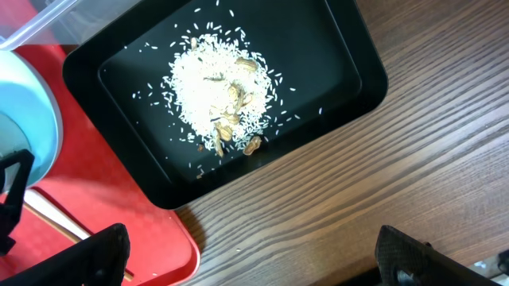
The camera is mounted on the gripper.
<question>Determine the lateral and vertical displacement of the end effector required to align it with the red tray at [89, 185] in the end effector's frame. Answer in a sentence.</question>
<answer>Aligning the claw with the red tray at [89, 185] in the end effector's frame takes 0.209 m left and 0.115 m down.</answer>
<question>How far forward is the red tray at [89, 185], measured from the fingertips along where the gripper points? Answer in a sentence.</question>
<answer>The approach-axis offset between the TCP and the red tray at [89, 185] is 0.201 m.</answer>
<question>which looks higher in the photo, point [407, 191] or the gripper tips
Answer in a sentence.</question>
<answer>Point [407, 191] is higher in the photo.</answer>
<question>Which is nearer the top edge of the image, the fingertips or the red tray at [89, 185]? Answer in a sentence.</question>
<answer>The red tray at [89, 185] is closer to the top edge than the fingertips.</answer>
